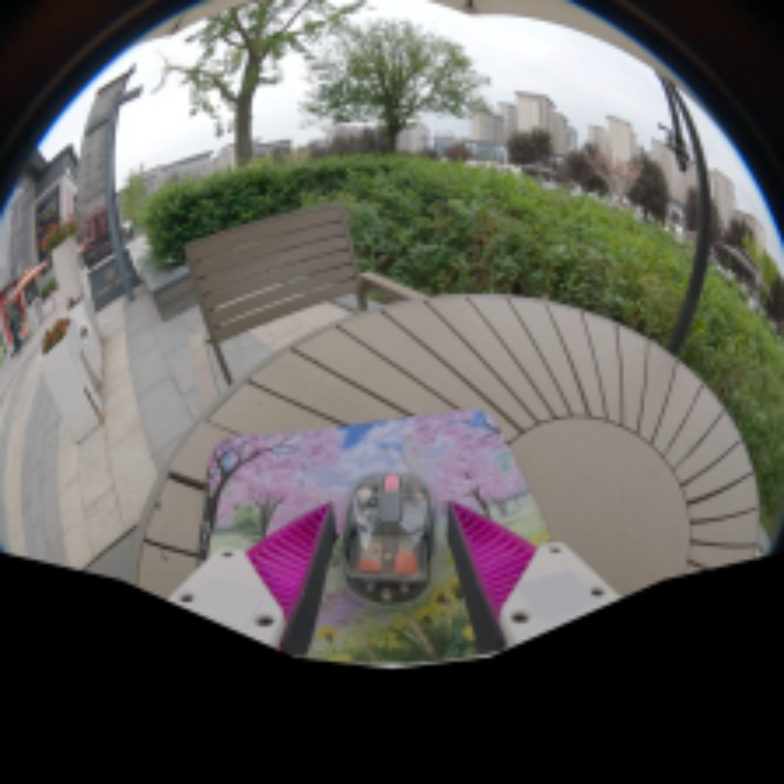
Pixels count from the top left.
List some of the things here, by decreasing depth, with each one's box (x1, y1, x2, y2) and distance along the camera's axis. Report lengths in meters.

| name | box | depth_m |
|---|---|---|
| brown slatted chair | [186, 203, 420, 385] | 0.742 |
| floral mouse pad | [203, 410, 550, 665] | 0.234 |

